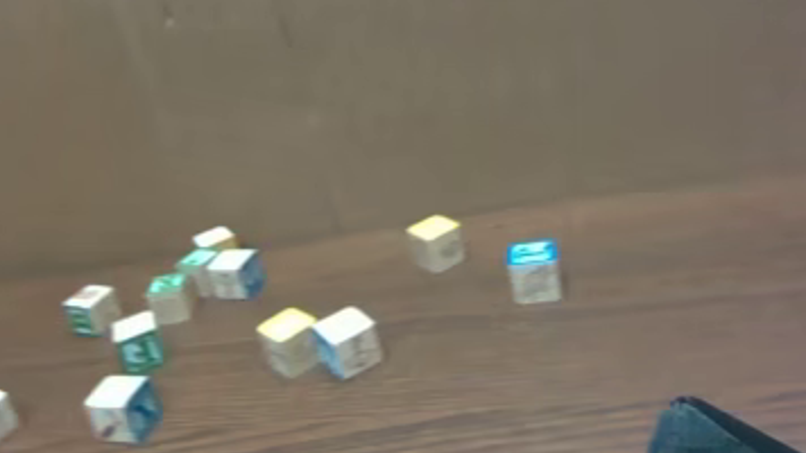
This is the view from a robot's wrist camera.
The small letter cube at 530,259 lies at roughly 47.7 centimetres from the camera.
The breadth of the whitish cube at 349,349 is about 4.0 centimetres.
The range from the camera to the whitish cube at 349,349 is 45.7 centimetres.
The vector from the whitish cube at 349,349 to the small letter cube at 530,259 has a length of 13.2 centimetres.
